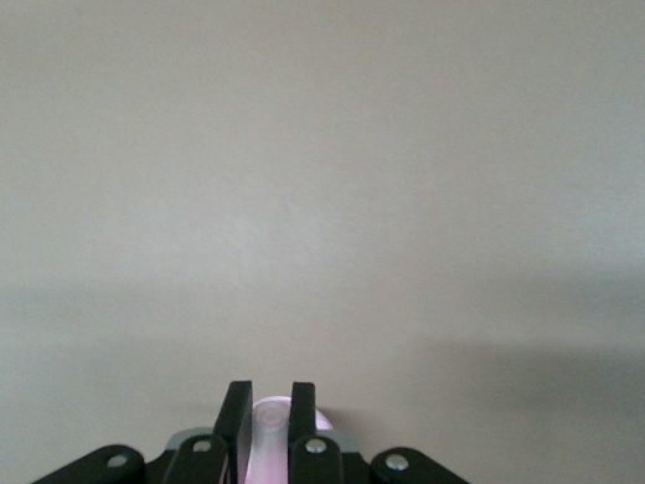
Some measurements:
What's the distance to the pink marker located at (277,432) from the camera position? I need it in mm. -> 149 mm.
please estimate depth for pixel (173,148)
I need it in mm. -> 412 mm.
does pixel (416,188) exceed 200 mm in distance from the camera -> Yes.
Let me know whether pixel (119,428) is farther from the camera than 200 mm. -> Yes.
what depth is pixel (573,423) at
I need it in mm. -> 341 mm.
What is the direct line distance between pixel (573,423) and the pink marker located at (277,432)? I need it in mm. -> 278 mm.
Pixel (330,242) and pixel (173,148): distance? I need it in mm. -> 161 mm.
